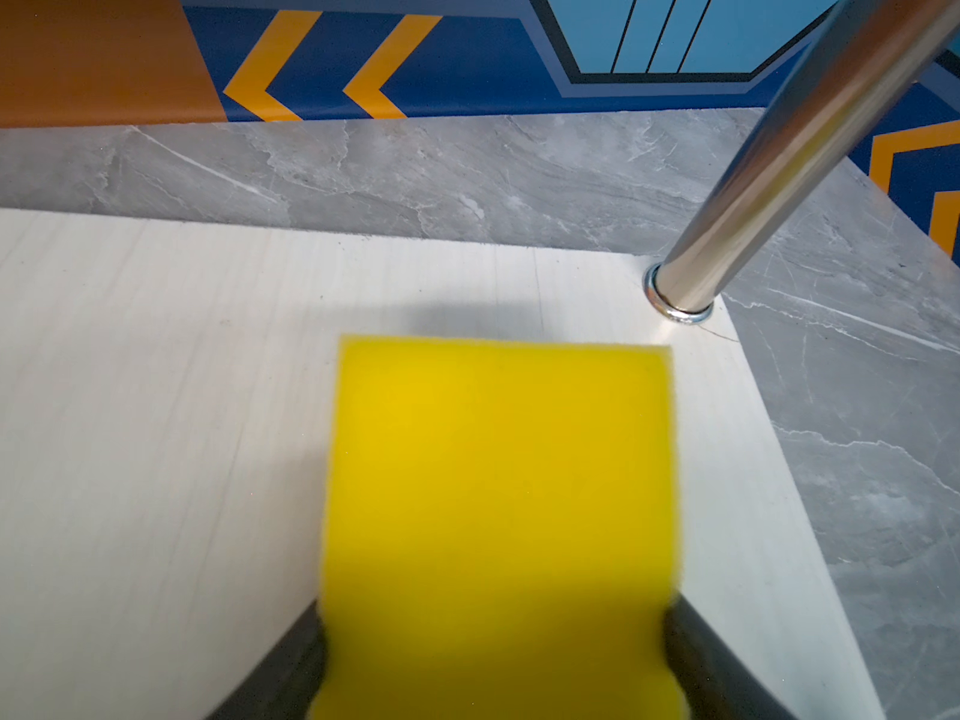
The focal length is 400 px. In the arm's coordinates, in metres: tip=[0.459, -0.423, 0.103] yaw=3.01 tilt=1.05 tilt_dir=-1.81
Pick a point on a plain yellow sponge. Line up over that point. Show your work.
Plain yellow sponge: at (499, 474)
Spot straight below the gripper: (495, 586)
Offset right in the image ≈ -0.005 m
Offset up in the image ≈ 0.014 m
Image right, in the arm's axes = (cos(yaw), sin(yaw)) = (cos(3.01), sin(3.01)) = (-0.991, 0.131)
Image up, in the arm's axes = (-sin(yaw), cos(yaw)) = (-0.131, -0.991)
Move = offset right × image right + offset up × image up = -0.005 × (-0.991, 0.131) + 0.014 × (-0.131, -0.991) = (0.003, -0.015) m
New position = tip + move = (0.459, -0.423) + (0.003, -0.015) = (0.462, -0.438) m
Length of the move = √(0.003² + (-0.015)²) = 0.015 m
Lined up before the move (within 0.02 m)? 0.015 < 0.02, so yes
